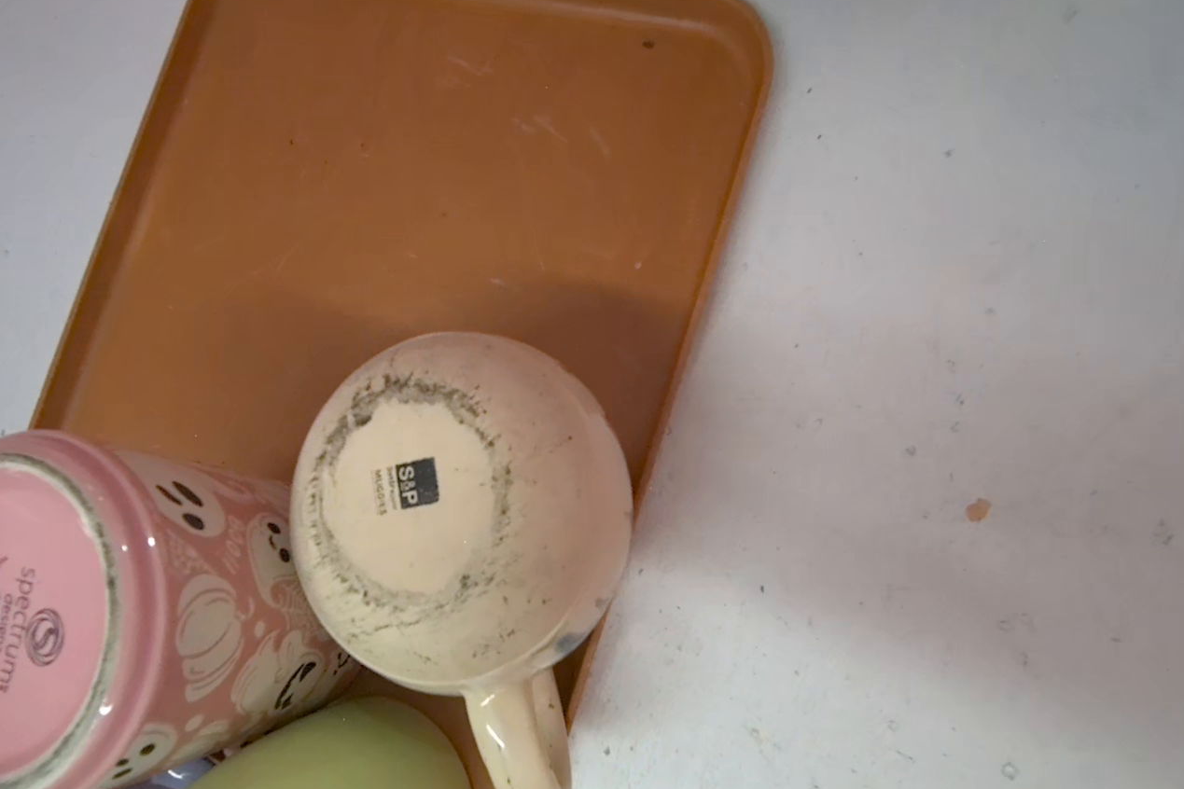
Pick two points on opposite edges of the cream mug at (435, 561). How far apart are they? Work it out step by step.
True size ≈ 8.5 cm
Opposite edges: (292, 528), (607, 602)
Size in the image = √((607 − 292)² + (602 − 528)²) = 324 px
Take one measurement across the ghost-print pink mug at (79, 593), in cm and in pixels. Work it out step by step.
True size ≈ 8.3 cm
Opposite edges: (16, 435), (152, 774)
Size in the image = √((152 − 16)² + (774 − 435)²) = 365 px
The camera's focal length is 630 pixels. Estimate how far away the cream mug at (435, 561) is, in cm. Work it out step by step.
Depth = focal length × true size ÷ size in the image = 630 × 8.5 ÷ 324 = 16.5 cm
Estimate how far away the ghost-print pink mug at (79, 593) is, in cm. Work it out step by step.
Depth = focal length × true size ÷ size in the image = 630 × 8.3 ÷ 365 = 14.3 cm
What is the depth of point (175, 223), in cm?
29.3
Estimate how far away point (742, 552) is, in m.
0.221
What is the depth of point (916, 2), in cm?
23.2
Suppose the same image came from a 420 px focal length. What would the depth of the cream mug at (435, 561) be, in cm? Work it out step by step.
Depth = focal length × true size ÷ size in the image = 420 × 8.5 ÷ 324 = 11.0 cm
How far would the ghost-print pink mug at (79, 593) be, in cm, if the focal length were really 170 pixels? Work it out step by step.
Depth = focal length × true size ÷ size in the image = 170 × 8.3 ÷ 365 = 3.9 cm
